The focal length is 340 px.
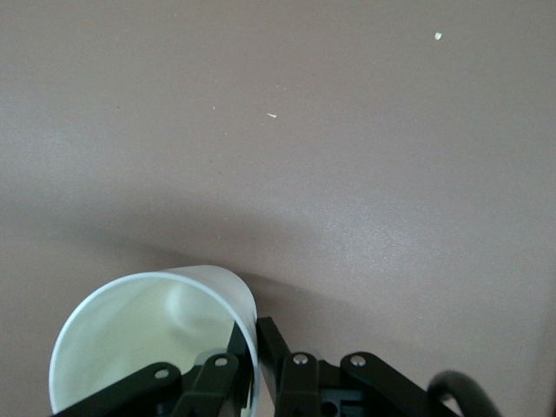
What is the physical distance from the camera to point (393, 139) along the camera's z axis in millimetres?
221

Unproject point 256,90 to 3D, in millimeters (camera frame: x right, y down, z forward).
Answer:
(-16, -79, 223)

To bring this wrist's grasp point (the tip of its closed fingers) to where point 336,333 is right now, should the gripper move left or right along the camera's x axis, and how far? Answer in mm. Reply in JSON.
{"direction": "right", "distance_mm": 47}

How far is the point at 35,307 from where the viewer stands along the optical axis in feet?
0.700

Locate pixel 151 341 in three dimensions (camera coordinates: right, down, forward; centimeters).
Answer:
(-7.3, 7.5, 18.9)

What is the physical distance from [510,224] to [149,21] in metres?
0.276

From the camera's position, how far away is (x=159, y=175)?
219mm

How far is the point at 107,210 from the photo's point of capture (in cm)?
21.8

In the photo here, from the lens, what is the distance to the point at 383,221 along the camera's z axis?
217 mm

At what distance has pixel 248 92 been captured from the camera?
0.732ft

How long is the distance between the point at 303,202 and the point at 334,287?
5.8 cm

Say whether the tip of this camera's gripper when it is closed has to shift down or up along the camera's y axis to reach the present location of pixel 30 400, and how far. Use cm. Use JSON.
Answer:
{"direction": "down", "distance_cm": 6.0}

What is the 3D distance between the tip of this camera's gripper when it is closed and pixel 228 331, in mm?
47

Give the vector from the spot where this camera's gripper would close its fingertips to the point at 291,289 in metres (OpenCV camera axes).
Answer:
(0.018, -0.009, 0.050)

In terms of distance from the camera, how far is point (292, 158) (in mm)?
220

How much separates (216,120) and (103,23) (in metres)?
0.104

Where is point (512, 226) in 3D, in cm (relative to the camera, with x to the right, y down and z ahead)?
(15.1, 1.1, 21.7)

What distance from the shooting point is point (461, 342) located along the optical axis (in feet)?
0.694

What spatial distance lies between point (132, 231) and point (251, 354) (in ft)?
0.424

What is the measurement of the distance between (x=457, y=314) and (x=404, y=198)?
81mm

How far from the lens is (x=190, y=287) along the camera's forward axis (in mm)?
205

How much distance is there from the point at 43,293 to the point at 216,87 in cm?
17.5
